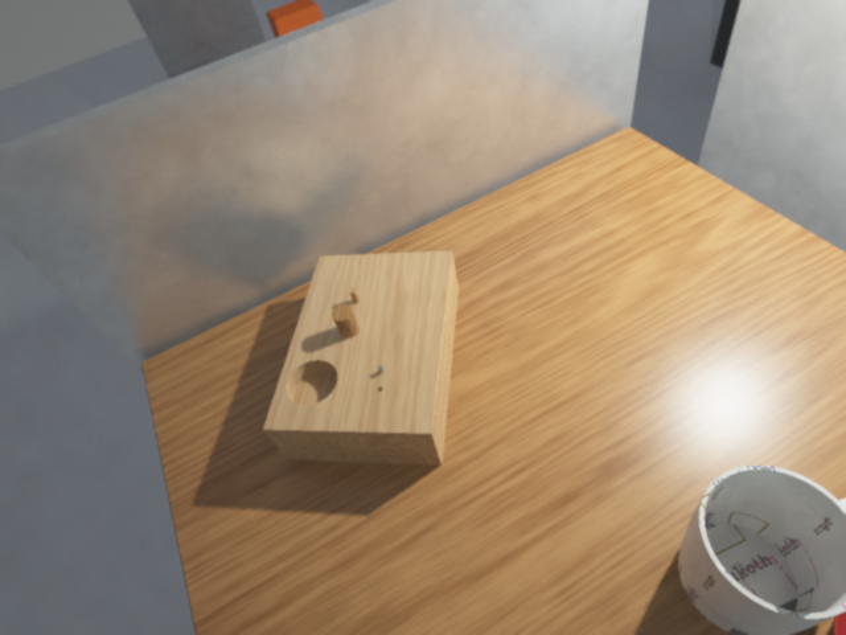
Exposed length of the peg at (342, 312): 28 mm
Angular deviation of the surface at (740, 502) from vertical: 3 deg
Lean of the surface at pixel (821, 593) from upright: 3 deg
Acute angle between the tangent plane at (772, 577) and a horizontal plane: 0 deg
